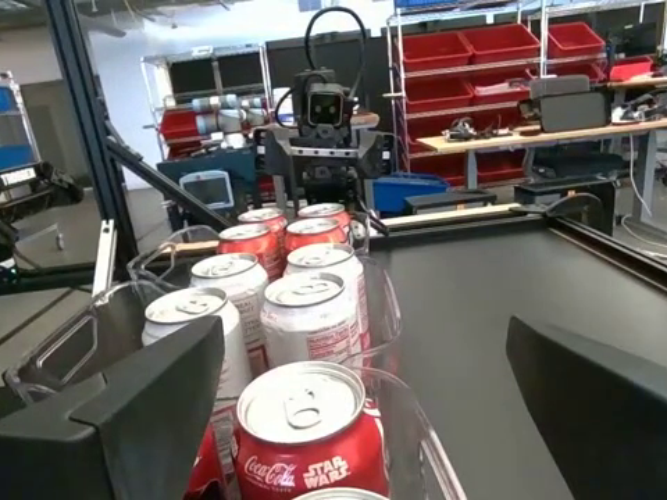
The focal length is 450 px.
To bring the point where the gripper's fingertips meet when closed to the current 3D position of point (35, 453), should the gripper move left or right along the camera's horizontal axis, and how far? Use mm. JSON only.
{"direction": "left", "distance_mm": 40}

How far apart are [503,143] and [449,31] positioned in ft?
4.63

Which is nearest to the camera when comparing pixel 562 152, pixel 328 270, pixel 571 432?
pixel 571 432

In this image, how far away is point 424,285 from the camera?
0.60 metres

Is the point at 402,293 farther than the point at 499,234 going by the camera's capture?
No

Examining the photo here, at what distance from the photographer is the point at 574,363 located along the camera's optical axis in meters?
0.08

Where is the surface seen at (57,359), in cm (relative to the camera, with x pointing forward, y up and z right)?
(32.5, -8.0, -20.3)

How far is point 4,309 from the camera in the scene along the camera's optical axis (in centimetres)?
303.4

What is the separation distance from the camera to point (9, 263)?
78.1 cm

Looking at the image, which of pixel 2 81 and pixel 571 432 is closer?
pixel 571 432

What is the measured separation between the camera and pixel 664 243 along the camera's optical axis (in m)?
2.83

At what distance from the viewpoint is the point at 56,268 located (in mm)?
808

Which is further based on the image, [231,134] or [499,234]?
[231,134]

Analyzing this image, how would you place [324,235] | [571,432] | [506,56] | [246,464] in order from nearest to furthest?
[571,432]
[246,464]
[324,235]
[506,56]

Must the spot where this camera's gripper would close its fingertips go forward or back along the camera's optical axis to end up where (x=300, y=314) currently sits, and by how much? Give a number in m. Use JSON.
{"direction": "forward", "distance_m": 0.166}

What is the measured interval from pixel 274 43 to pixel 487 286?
12.991 feet

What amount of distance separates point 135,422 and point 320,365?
148mm

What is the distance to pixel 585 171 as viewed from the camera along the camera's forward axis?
10.210 ft

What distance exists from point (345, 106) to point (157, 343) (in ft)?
1.68

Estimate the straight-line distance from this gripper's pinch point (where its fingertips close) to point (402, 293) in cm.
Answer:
48.4

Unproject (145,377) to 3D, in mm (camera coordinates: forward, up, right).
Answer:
(70, -20, -30)

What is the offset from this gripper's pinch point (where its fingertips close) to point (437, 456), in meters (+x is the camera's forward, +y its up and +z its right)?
(0.073, -0.064, 0.033)

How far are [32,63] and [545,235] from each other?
511.8 centimetres

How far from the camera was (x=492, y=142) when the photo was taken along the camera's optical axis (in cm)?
292.7

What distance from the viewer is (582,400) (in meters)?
0.08

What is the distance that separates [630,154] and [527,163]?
0.74 meters

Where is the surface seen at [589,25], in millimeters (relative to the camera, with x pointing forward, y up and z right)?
(3699, 1835, 2097)
